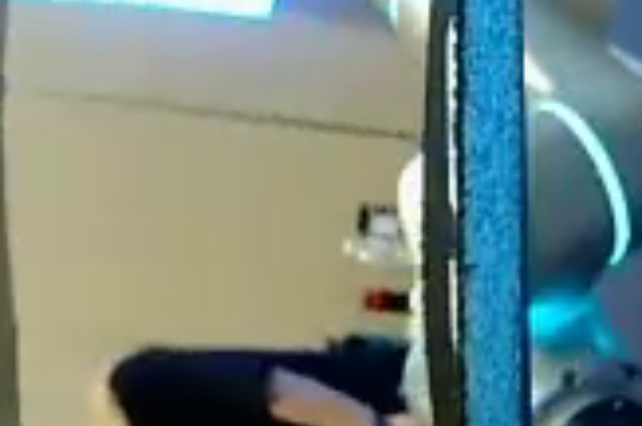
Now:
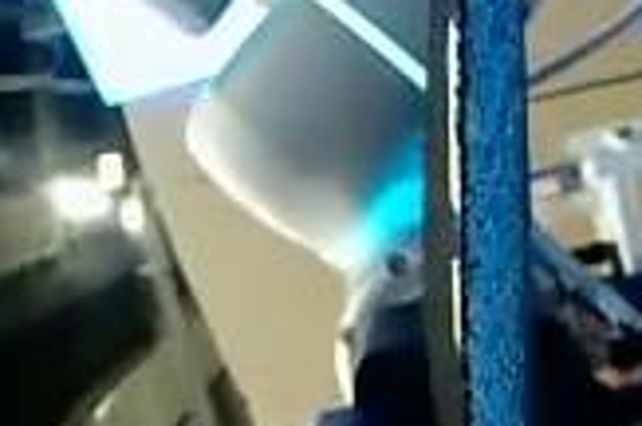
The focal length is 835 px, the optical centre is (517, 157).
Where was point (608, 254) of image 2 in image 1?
[411, 305]
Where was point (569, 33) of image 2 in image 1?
hidden
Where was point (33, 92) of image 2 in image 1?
out of view
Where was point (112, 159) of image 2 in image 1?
out of view
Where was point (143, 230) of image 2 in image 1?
out of view
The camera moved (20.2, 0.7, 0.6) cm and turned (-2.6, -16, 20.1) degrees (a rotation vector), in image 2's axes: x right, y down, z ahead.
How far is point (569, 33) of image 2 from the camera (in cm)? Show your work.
In image 1: hidden, so can't triangulate
Depth by eye: about 219.8 cm
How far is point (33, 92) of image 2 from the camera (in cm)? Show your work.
In image 1: out of view, so can't triangulate
Depth by eye: about 503.4 cm
